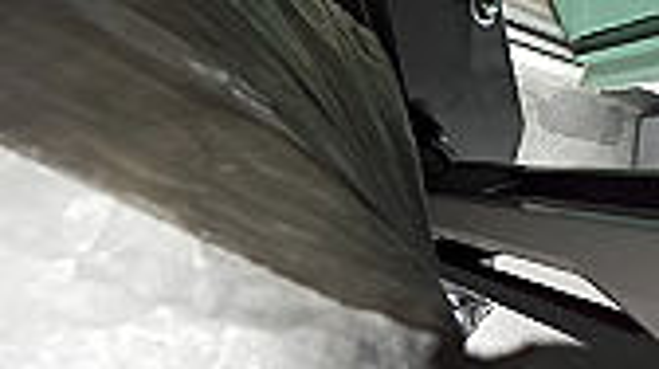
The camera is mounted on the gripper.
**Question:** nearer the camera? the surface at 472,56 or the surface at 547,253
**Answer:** The surface at 547,253, I think.

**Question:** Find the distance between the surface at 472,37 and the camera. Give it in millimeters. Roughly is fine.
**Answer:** That's 548 mm.

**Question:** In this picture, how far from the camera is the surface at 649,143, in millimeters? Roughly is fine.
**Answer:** 1147 mm or so.

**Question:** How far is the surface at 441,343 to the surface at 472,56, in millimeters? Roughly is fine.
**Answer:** I'd say 521 mm.

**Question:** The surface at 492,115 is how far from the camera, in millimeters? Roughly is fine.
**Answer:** Roughly 558 mm.

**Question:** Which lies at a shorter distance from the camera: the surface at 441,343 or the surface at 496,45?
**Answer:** I'd say the surface at 441,343.

